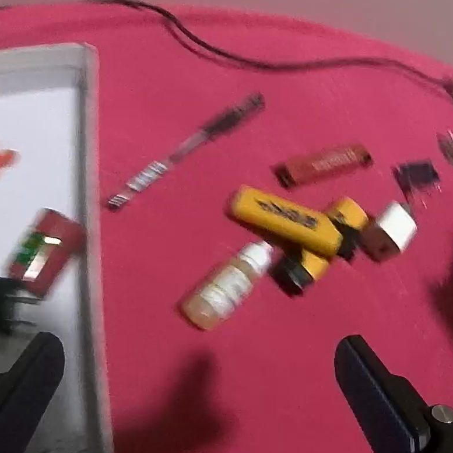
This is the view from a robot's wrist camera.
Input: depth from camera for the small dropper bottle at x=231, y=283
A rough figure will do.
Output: 19 cm
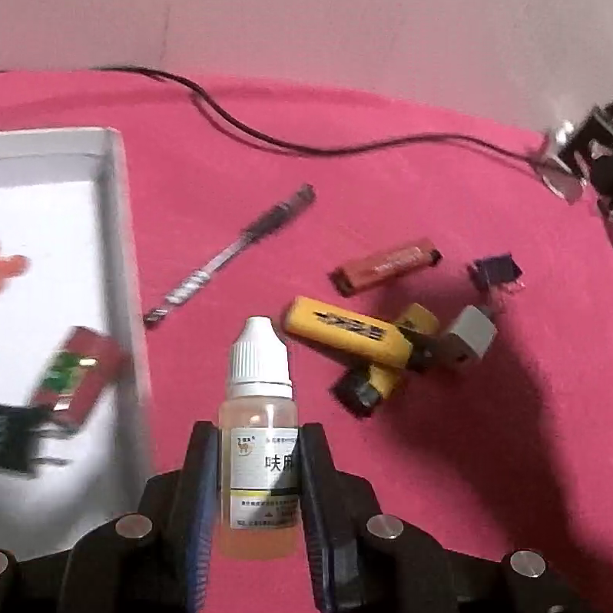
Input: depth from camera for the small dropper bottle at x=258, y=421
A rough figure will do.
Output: 11 cm
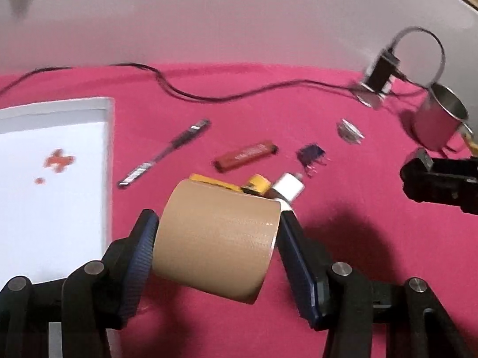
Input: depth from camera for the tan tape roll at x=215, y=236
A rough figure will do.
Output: 11 cm
